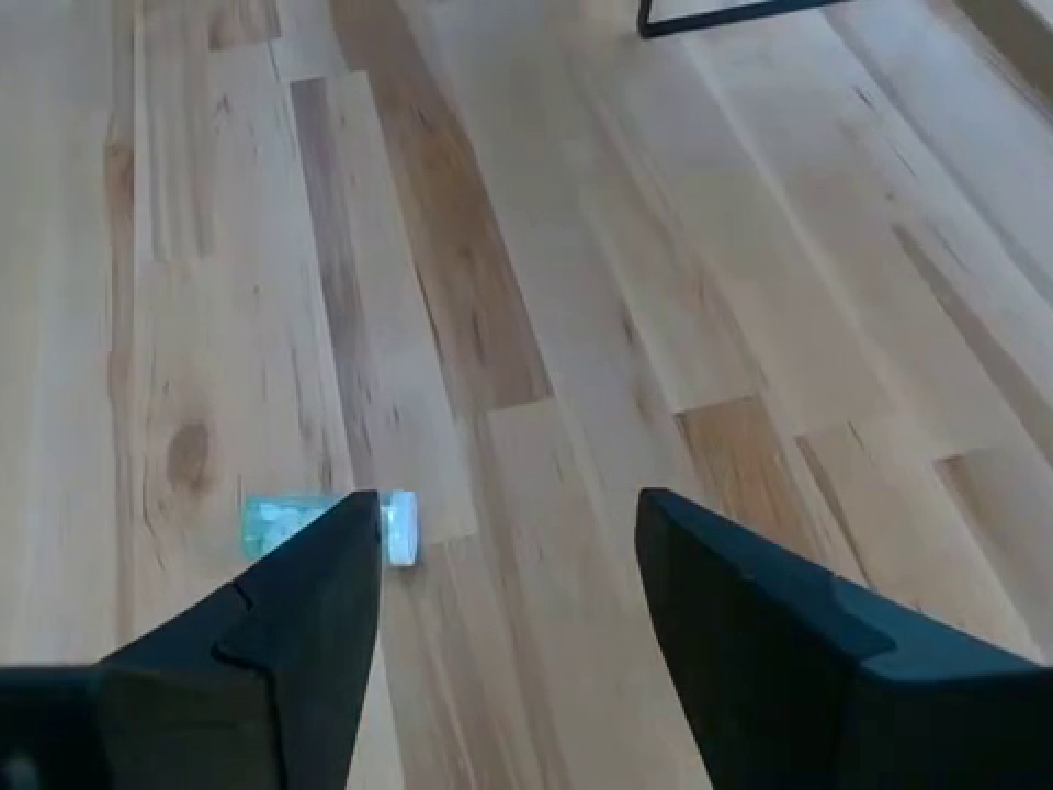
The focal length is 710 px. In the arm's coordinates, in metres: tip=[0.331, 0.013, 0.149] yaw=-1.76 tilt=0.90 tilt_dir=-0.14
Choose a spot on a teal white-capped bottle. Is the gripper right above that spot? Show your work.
Teal white-capped bottle: at (275, 516)
Going straight down, the gripper lands at: (512, 687)
Gap right in the image ≈ -0.085 m
Gap up in the image ≈ 0.057 m
Image right, in the arm's axes = (cos(yaw), sin(yaw)) = (cos(-1.76), sin(-1.76)) = (-0.188, -0.982)
Image up, in the arm's axes = (-sin(yaw), cos(yaw)) = (0.982, -0.188)
Move = gap right × image right + gap up × image up = -0.085 × (-0.188, -0.982) + 0.057 × (0.982, -0.188) = (0.072, 0.073) m
Target = tip + move = (0.331, 0.013) + (0.072, 0.073) = (0.403, 0.086) m
Length of the move = √(0.072² + 0.073²) = 0.103 m
Lined up (within 0.02 m)? 0.103 ≥ 0.02, so no
